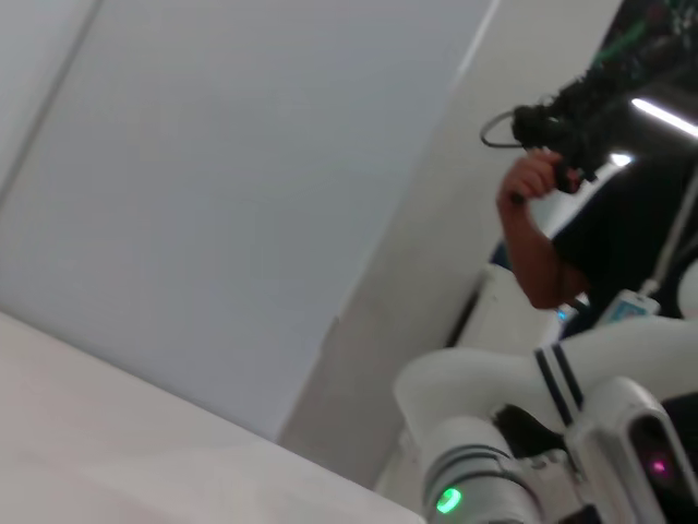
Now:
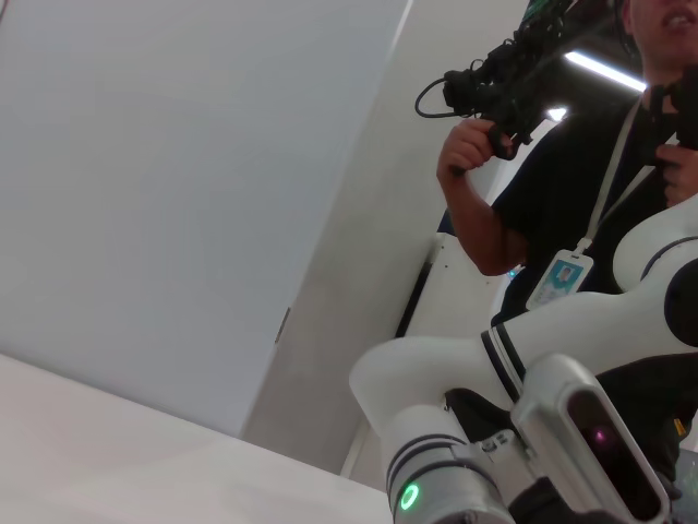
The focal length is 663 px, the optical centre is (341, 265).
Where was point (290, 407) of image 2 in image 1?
[324, 425]
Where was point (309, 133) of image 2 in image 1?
[371, 144]
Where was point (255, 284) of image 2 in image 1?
[304, 289]
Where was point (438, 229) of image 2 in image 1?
[489, 260]
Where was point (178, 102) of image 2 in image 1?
[247, 104]
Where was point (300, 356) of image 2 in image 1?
[338, 374]
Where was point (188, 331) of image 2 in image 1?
[234, 329]
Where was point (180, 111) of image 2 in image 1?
[248, 114]
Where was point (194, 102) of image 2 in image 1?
[263, 105]
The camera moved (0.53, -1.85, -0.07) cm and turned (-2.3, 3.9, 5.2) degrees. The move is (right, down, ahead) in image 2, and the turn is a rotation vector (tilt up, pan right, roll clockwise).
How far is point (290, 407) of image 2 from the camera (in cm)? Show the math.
In image 1: (324, 425)
Lens distortion: small
Without the rotation = (324, 425) rotated by (2.3, -3.9, -5.2) degrees = (292, 401)
Parallax in y = 401 − 407 = -6 px, too small to triangulate
Estimated depth ≈ 163.9 cm
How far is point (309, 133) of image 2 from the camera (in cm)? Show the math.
In image 1: (371, 144)
Lens distortion: small
Without the rotation = (371, 144) rotated by (2.3, -3.9, -5.2) degrees = (314, 116)
Parallax in y = 116 − 133 = -17 px
Pixels from centre = 116 − 265 = -149 px
Depth = (focal length × move down − pixels from centre × move ahead) ÷ parallax = (663 × (-1.85) − (-149) × (-0.07)) ÷ (-17) = (-1226.55 − 10.43) ÷ (-17) = -1236.98 ÷ (-17) = 72.8 cm
